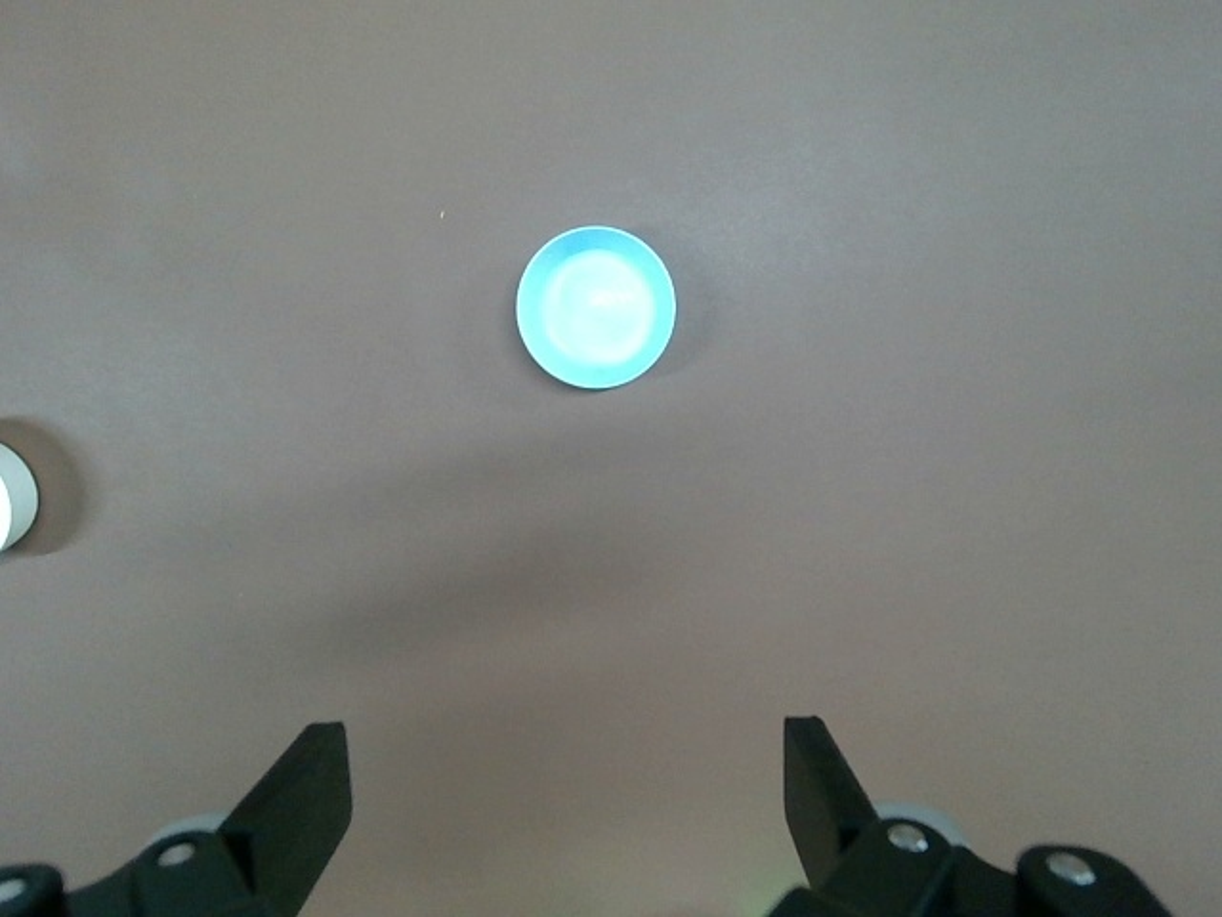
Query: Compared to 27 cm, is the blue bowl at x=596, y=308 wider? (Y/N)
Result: N
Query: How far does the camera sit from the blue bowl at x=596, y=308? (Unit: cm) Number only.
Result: 59.4
